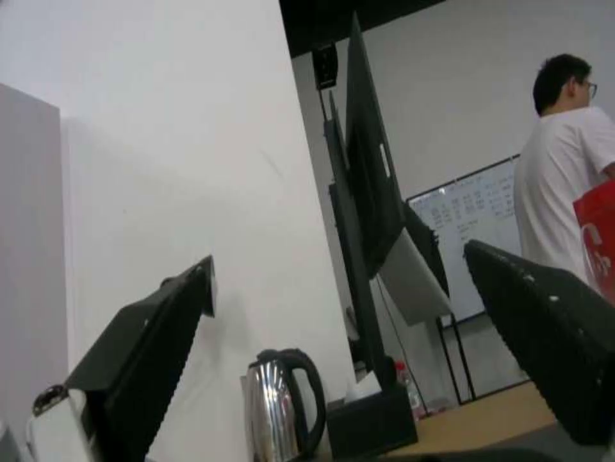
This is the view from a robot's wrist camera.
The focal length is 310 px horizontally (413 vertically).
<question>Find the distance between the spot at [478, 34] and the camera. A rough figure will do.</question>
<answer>Maybe 123 inches.</answer>
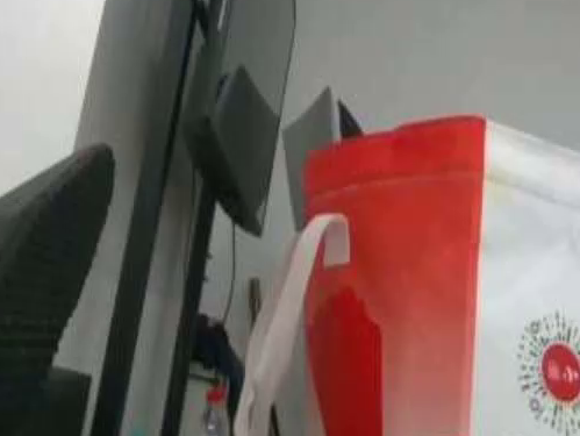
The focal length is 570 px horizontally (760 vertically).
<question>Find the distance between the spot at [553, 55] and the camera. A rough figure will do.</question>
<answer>Maybe 115 inches.</answer>
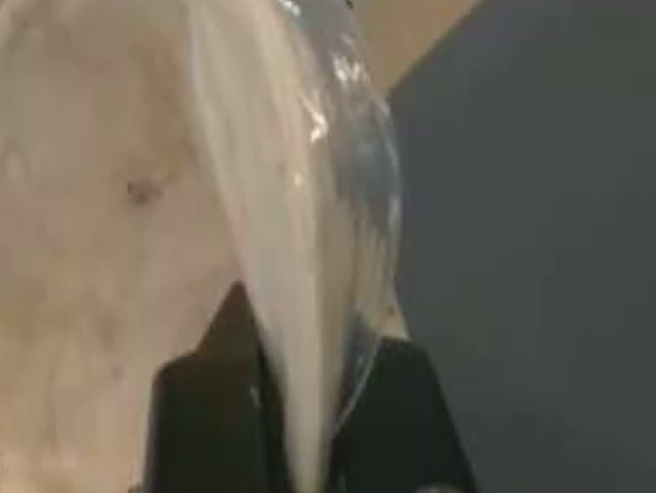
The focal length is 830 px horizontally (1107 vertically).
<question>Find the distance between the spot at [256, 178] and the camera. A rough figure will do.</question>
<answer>Maybe 5 inches.</answer>
